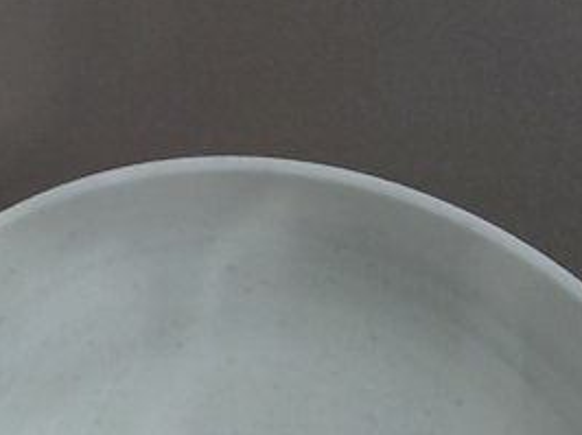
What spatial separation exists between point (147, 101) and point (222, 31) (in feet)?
0.076

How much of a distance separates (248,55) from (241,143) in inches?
0.79

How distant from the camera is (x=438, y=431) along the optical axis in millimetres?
207

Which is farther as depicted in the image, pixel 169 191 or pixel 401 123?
pixel 401 123

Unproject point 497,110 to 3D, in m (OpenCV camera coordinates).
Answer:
(0.043, -0.023, 0.221)

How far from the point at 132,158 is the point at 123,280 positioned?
0.105 feet

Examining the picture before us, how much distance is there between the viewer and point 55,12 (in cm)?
23.0

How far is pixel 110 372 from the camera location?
0.689ft

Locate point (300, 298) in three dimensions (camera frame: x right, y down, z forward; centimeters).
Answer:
(0.2, 1.6, 20.9)

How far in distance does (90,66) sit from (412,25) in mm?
72

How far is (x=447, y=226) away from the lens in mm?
196

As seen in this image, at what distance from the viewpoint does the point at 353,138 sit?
0.729 feet

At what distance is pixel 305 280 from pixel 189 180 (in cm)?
3.2

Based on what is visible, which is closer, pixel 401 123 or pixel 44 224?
pixel 44 224

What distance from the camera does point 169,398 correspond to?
0.210 m

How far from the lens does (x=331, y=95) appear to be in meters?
0.224

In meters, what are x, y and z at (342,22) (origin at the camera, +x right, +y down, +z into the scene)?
(0.011, -0.043, 0.225)

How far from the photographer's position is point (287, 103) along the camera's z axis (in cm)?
22.4

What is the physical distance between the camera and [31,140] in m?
0.227
